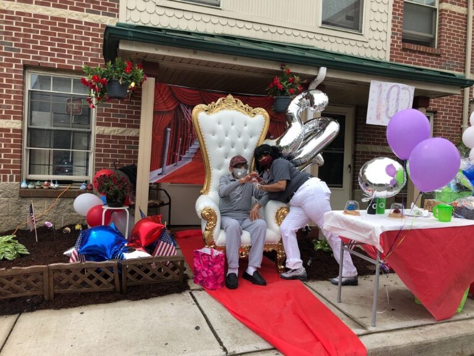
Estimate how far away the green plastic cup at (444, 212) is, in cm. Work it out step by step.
Endpoints: (433, 212), (452, 212)
Actual size ≈ 17.3 cm
Size in the image = 452 − 433 = 19 px
Focal length ≈ 350 px
Distance from the camera = focal length × actual size / size in the image = 350 × 17.3 / 19 = 318.7 cm
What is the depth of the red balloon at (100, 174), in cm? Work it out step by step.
Endpoints: (93, 189), (113, 171)
Actual size ≈ 35.0 cm
Size in the image = √((113 − 93)² + (189 − 171)²) = 27 px
Distance from the camera = focal length × actual size / size in the image = 350 × 35.0 / 27 = 453.7 cm
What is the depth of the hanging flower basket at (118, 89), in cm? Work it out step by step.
Endpoints: (106, 89), (128, 89)
Actual size ≈ 25.3 cm
Size in the image = 128 − 106 = 22 px
Distance from the camera = focal length × actual size / size in the image = 350 × 25.3 / 22 = 402.5 cm
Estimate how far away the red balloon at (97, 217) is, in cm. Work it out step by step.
Endpoints: (86, 216), (111, 216)
Actual size ≈ 31.9 cm
Size in the image = 111 − 86 = 25 px
Distance from the camera = focal length × actual size / size in the image = 350 × 31.9 / 25 = 446.6 cm
